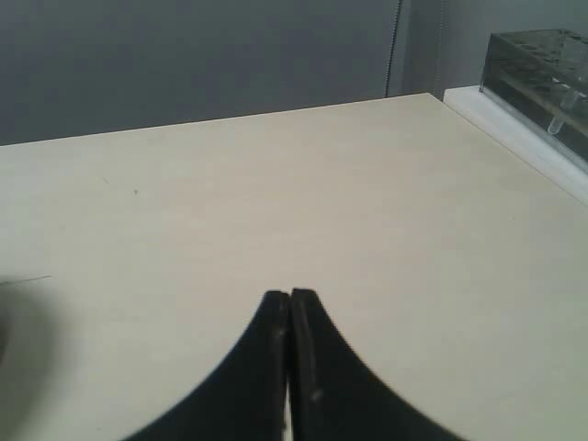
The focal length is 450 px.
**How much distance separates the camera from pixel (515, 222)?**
43 cm

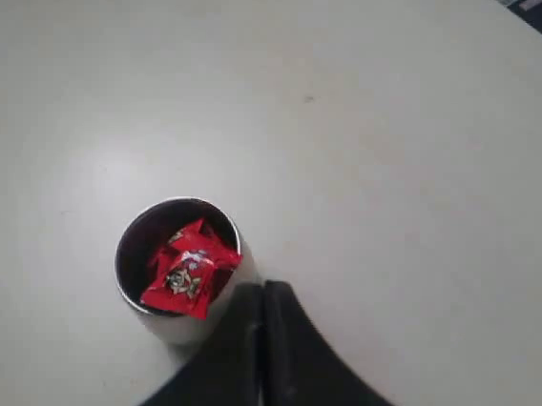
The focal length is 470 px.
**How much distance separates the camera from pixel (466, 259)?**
31 cm

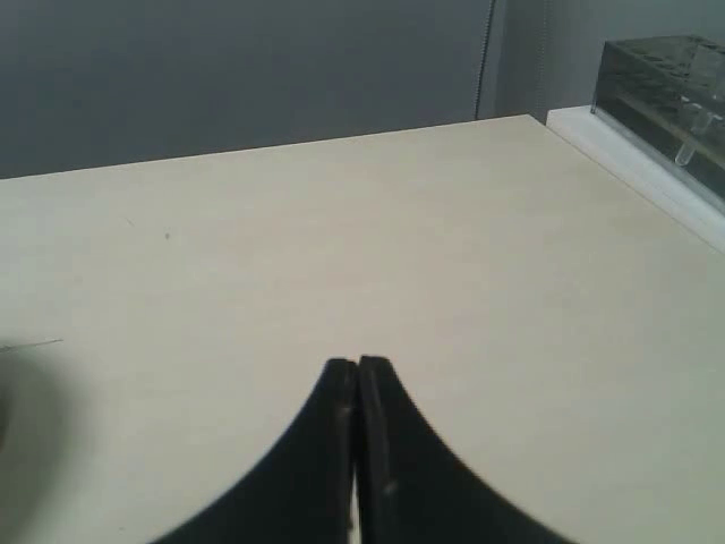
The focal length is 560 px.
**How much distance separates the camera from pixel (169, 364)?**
38 cm

